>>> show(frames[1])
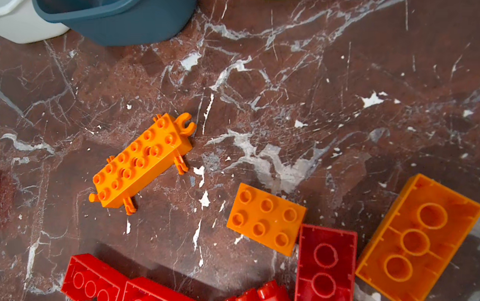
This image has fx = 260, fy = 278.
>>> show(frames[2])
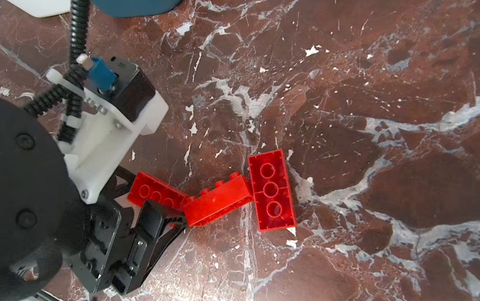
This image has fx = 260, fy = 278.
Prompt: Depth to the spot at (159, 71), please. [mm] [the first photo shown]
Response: about 258 mm

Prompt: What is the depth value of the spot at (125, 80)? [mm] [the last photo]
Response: about 167 mm

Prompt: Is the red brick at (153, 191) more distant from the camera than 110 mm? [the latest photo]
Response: yes

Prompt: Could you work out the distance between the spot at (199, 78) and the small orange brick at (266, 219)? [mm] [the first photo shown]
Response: about 136 mm

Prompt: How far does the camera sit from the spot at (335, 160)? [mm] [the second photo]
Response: about 240 mm

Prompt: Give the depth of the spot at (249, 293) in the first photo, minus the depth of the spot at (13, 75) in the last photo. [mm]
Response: -233 mm

